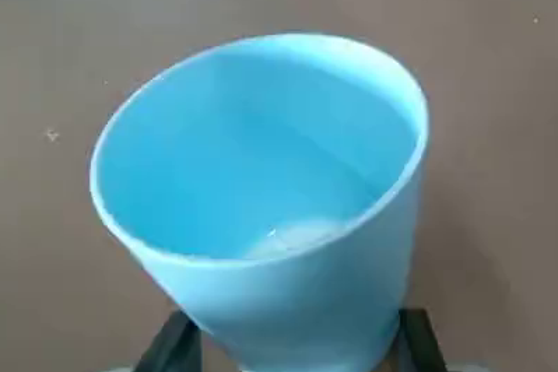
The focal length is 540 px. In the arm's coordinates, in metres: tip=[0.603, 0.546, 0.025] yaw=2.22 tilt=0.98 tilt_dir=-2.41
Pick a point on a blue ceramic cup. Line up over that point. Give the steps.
Blue ceramic cup: at (255, 176)
Where the gripper would land: (313, 356)
Gap right in the image ≈ -0.011 m
Gap up in the image ≈ 0.036 m
Image right, in the arm's axes = (cos(yaw), sin(yaw)) = (cos(2.22), sin(2.22)) = (-0.605, 0.797)
Image up, in the arm's axes = (-sin(yaw), cos(yaw)) = (-0.797, -0.605)
Move = gap right * image right + gap up * image up = -0.011 * (-0.605, 0.797) + 0.036 * (-0.797, -0.605) = (-0.022, -0.031) m
Target = tip + move = (0.603, 0.546) + (-0.022, -0.031) = (0.581, 0.515) m
Length of the move = sqrt((-0.022)^2 + (-0.031)^2) = 0.038 m
Lined up to begin with (within 0.02 m)? 0.038 >= 0.02, so no
